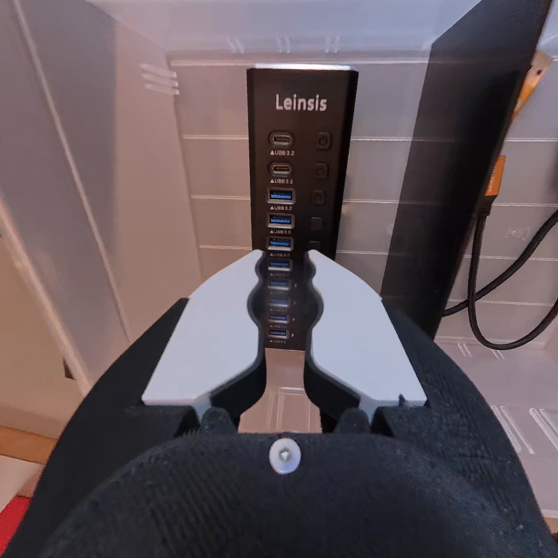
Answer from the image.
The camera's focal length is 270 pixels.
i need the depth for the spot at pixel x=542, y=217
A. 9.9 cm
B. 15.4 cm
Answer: B. 15.4 cm
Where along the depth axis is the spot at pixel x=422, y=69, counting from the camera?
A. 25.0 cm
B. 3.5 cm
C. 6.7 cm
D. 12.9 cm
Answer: D. 12.9 cm
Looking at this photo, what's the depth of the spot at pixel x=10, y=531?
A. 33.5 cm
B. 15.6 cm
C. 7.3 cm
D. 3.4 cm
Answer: A. 33.5 cm
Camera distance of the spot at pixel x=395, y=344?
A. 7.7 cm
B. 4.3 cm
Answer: A. 7.7 cm
